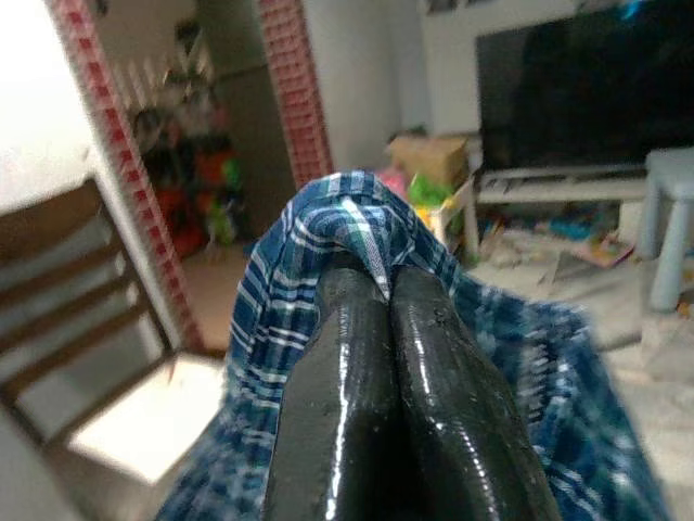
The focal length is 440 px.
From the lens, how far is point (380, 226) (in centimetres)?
9.9

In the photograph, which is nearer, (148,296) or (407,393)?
(407,393)

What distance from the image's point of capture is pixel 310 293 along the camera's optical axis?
0.11m

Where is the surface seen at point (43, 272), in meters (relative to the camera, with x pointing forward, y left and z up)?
(0.891, 0.631, -0.029)

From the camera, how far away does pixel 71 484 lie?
74.6cm

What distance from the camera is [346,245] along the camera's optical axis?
98 millimetres

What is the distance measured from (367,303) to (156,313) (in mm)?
1090

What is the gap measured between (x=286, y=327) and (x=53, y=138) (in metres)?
1.08

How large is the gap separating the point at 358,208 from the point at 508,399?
2.26 inches

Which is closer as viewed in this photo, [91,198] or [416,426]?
[416,426]

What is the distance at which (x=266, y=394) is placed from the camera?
125 millimetres

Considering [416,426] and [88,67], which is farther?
[88,67]

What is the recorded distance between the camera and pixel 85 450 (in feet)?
2.64

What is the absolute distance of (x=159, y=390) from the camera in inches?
36.23

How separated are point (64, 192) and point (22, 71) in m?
0.25

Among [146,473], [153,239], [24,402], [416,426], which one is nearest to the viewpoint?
[416,426]

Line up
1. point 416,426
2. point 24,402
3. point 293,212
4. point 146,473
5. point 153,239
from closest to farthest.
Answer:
point 416,426 < point 293,212 < point 146,473 < point 24,402 < point 153,239

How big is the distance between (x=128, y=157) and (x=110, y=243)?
0.23m

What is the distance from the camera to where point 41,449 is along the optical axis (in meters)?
0.83

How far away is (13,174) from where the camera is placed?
2.914 feet

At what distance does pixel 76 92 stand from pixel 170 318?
587 mm

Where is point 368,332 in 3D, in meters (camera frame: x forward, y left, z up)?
(0.068, -0.003, -0.011)

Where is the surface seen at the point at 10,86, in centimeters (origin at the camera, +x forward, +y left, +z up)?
(87.9, 68.9, 34.8)
